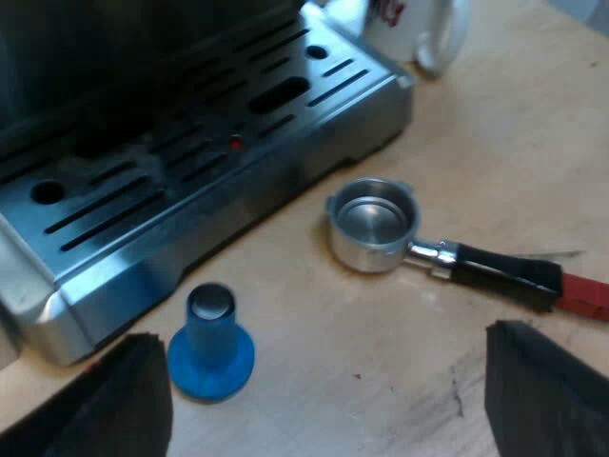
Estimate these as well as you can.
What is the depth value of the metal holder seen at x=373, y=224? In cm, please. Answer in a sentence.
The camera sees the metal holder seen at x=373, y=224 at a depth of 39.8 cm.
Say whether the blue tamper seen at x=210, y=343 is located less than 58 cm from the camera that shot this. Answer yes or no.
Yes.
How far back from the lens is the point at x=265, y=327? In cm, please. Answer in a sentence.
Relative to the camera, the point at x=265, y=327 sits at a depth of 36.3 cm.
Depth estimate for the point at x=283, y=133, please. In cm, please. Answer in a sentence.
The point at x=283, y=133 lies at roughly 38.7 cm from the camera.
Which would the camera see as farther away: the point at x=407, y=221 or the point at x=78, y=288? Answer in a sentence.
Between the point at x=407, y=221 and the point at x=78, y=288, the object deeper in the scene is the point at x=407, y=221.
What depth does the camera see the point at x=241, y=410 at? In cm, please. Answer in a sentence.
The distance between the lens and the point at x=241, y=410 is 33.0 cm.
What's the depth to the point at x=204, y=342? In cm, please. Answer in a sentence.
The point at x=204, y=342 is at a depth of 29.7 cm.
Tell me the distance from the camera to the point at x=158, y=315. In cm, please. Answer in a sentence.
The point at x=158, y=315 has a depth from the camera of 35.9 cm.
